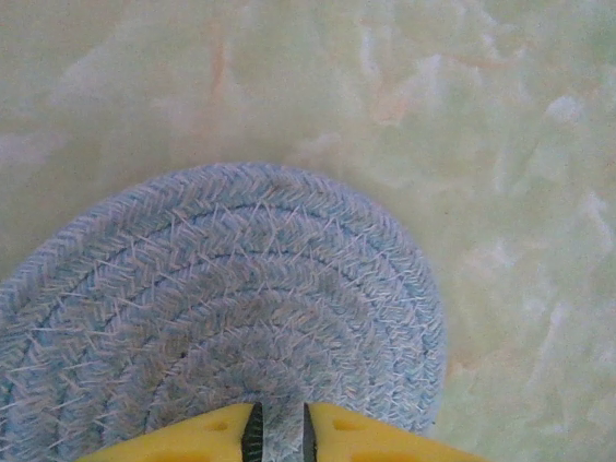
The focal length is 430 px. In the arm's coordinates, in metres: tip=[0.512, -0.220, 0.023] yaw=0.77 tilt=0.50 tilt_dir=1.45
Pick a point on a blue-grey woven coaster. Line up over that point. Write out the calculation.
Blue-grey woven coaster: pixel (215, 286)
Going straight down, the gripper lands at: (280, 395)
Offset right in the picture ~ -0.014 m
Offset up in the picture ~ 0.026 m
Picture right, in the arm's axes = (cos(yaw), sin(yaw)) = (cos(0.77), sin(0.77)) = (0.718, 0.696)
Picture up, in the arm's axes = (-sin(yaw), cos(yaw)) = (-0.696, 0.718)
Move = offset right * picture right + offset up * picture up = -0.014 * (0.718, 0.696) + 0.026 * (-0.696, 0.718) = (-0.028, 0.009) m
Target = tip + move = (0.512, -0.220) + (-0.028, 0.009) = (0.484, -0.211) m
Length of the move = sqrt((-0.028)**2 + 0.009**2) = 0.029 m
Lined up already (within 0.02 m)? 0.029 >= 0.02, so no
